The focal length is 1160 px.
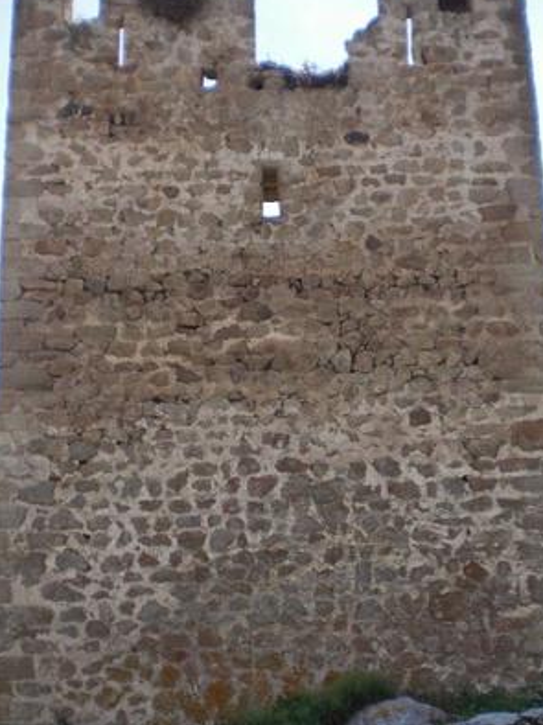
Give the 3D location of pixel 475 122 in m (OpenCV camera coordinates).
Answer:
(1.82, -2.14, 10.42)

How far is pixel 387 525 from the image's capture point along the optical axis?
30.4 feet

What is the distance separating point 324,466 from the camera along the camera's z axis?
9.40 metres

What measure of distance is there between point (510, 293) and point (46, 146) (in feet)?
14.0

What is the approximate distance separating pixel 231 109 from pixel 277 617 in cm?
450

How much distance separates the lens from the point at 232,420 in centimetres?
953

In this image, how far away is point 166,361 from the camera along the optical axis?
9690 mm

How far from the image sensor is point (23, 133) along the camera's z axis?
10395 mm

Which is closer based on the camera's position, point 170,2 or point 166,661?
point 166,661

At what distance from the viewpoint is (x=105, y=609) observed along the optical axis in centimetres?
910

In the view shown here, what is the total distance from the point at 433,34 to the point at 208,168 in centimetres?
246

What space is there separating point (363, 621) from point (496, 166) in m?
4.14

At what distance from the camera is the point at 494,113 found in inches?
411

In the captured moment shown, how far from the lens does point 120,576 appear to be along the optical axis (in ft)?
30.1

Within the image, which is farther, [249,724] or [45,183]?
[45,183]

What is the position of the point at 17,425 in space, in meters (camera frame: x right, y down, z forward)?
(-2.09, 0.52, 9.53)

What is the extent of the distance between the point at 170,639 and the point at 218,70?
5.06 metres

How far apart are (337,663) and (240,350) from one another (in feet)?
8.75

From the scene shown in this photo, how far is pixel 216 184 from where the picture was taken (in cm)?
1020

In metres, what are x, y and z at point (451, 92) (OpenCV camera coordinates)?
(1.63, -2.43, 10.53)

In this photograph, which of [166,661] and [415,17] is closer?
[166,661]
